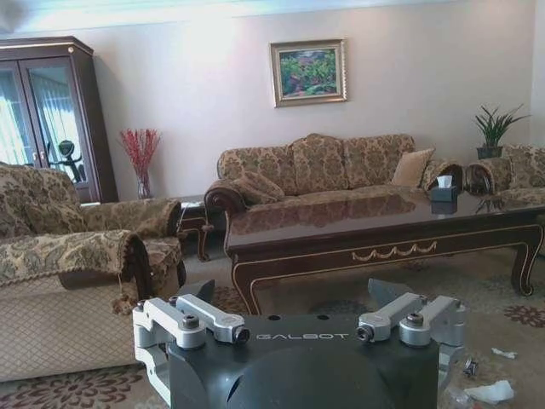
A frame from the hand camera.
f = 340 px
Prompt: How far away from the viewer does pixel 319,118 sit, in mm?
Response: 3663mm.

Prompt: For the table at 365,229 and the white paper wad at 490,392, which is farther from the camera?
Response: The table.

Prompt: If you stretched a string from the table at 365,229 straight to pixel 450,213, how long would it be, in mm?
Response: 509mm.

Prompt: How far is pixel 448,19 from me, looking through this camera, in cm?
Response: 361.3cm.

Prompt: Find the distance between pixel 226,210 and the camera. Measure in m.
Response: 2.790m.

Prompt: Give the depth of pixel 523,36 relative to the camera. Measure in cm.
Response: 371.8cm.

